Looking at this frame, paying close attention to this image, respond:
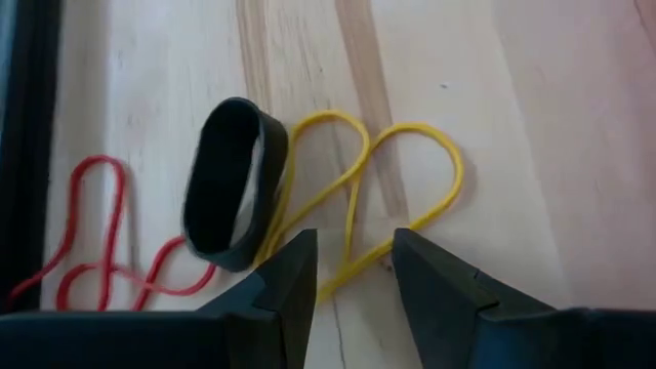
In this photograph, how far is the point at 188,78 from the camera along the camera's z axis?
132 mm

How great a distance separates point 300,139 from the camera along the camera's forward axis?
0.120 m

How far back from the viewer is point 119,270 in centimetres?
11.9

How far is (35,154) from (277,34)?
108 mm

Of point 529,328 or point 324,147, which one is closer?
point 529,328

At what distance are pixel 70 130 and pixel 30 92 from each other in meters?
0.022

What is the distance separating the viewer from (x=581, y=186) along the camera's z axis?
0.104m

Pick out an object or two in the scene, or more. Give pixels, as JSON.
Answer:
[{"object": "yellow rubber band", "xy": [379, 200]}, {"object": "wide black rubber band", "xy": [231, 185]}, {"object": "red rubber band", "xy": [97, 241]}]

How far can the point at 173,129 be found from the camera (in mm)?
129

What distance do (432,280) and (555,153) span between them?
6.7 centimetres

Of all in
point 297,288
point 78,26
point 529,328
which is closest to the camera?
point 529,328

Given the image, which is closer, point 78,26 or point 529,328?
point 529,328

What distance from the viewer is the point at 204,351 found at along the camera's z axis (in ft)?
0.117

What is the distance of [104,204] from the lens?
4.96 inches

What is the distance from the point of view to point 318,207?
11.4 centimetres

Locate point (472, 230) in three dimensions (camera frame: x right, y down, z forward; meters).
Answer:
(0.045, 0.014, 0.106)

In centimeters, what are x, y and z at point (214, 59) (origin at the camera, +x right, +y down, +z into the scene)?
(-4.6, -5.1, 13.2)

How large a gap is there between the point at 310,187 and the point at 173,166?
0.176ft
